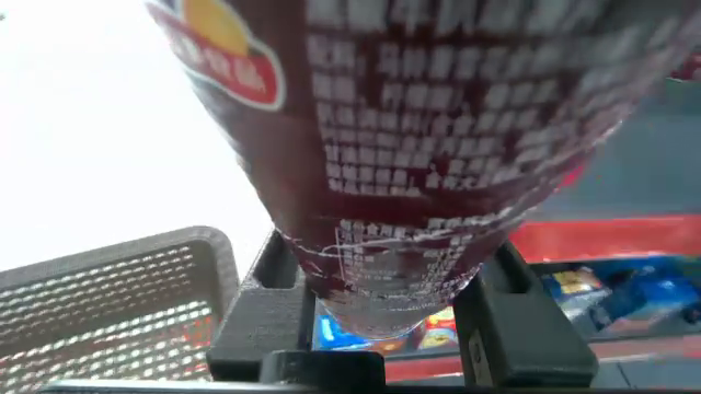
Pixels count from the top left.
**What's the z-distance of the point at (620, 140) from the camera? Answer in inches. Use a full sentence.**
Relative to the camera, the point at (620, 140) sits at a depth of 16.0 inches.

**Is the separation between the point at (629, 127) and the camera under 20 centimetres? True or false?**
false

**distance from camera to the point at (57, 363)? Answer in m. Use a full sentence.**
The distance between the lens and the point at (57, 363) is 0.344 metres.

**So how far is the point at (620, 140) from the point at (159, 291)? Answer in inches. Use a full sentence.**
Going straight from the point at (620, 140) to the point at (159, 291) covers 20.9 inches.

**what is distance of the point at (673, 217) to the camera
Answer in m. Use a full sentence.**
Measured from the camera, the point at (673, 217) is 0.338 metres away.

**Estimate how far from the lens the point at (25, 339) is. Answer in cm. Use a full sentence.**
In this image, the depth of the point at (25, 339) is roughly 34.1 centimetres.

